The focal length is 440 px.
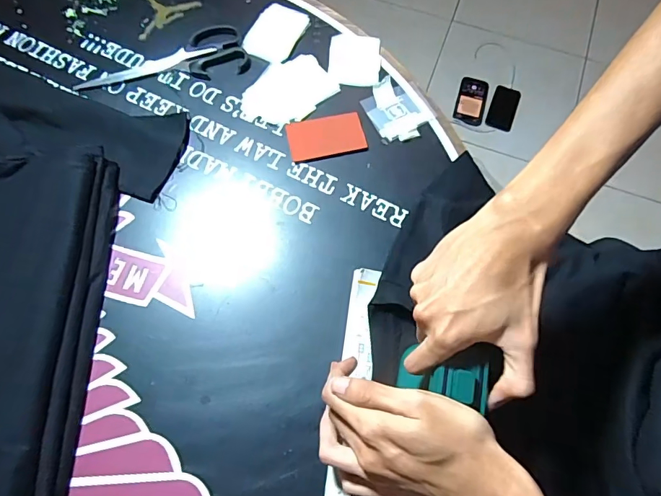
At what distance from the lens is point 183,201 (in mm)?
474

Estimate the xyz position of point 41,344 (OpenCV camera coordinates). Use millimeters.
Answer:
(-263, 88, 401)

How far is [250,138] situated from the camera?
1.650ft

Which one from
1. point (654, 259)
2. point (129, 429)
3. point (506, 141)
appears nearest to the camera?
point (129, 429)

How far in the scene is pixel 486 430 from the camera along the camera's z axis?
306 mm

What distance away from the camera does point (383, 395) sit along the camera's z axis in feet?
1.044

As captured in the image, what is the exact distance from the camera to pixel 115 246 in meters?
0.453

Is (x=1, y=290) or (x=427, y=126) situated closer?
(x=1, y=290)

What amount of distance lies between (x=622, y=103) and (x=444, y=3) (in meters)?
1.205

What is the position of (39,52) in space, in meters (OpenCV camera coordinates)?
(-0.359, -0.241, 0.542)

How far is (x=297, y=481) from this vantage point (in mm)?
380

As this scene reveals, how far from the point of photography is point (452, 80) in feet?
3.904

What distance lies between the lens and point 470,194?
0.473 metres

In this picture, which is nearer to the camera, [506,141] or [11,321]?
[11,321]

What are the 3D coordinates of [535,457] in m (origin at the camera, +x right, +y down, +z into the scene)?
(0.201, 0.206, 0.431)

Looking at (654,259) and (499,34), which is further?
(499,34)

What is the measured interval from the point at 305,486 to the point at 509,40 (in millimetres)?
1318

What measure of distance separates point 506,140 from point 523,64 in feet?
0.880

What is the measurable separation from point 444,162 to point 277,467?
356 millimetres

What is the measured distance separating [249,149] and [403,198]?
0.182 m

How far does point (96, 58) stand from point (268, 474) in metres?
0.513

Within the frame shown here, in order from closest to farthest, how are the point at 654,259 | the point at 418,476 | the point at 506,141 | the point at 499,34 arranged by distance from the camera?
1. the point at 418,476
2. the point at 654,259
3. the point at 506,141
4. the point at 499,34

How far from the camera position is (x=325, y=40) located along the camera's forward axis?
1.816 feet
